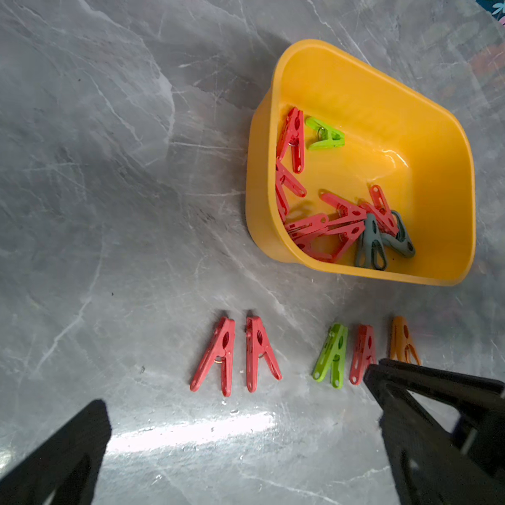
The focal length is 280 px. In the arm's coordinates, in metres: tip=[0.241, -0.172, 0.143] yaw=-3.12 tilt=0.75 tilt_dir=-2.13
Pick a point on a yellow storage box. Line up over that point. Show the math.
Yellow storage box: pixel (362, 78)
Where the gripper would land: (171, 349)
Offset right in the image ≈ 0.142 m
Offset up in the image ≈ 0.211 m
Image right, in the arm's axes = (cos(yaw), sin(yaw)) = (cos(-3.12), sin(-3.12)) = (-1.000, -0.022)
Image up, in the arm's axes = (-sin(yaw), cos(yaw)) = (0.022, -1.000)
Move = offset right · image right + offset up · image up = 0.142 · (-1.000, -0.022) + 0.211 · (0.022, -1.000) = (-0.137, -0.214) m
Goal = tip + move = (0.241, -0.172) + (-0.137, -0.214) = (0.104, -0.386) m
Distance to move = √((-0.137)² + (-0.214)²) = 0.254 m
Lined up before moving (within 0.02 m)? 0.254 ≥ 0.02, so no
